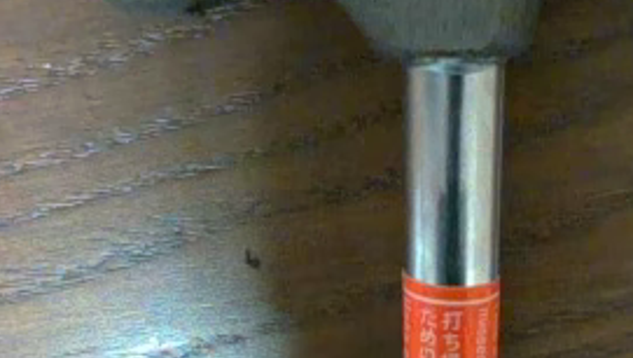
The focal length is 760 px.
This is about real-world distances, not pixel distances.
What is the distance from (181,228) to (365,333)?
0.079 ft

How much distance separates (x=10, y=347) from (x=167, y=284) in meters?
0.021

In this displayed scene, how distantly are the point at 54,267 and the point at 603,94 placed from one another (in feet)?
0.211

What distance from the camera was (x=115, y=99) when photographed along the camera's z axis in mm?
86

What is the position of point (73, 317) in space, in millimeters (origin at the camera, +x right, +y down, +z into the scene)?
(-28, 16, 93)

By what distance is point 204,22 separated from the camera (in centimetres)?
8.3

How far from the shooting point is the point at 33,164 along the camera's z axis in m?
0.089

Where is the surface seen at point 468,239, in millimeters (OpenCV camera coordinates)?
(15, 6, 73)

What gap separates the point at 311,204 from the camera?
0.280ft

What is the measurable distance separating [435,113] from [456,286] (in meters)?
0.017

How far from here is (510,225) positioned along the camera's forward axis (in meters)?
0.082

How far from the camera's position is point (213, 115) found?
0.085 m

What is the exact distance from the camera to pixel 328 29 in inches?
3.20

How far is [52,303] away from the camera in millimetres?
93

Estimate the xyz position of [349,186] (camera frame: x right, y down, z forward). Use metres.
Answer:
(0.004, 0.001, 0.084)

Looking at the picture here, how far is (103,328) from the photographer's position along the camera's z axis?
0.303 ft
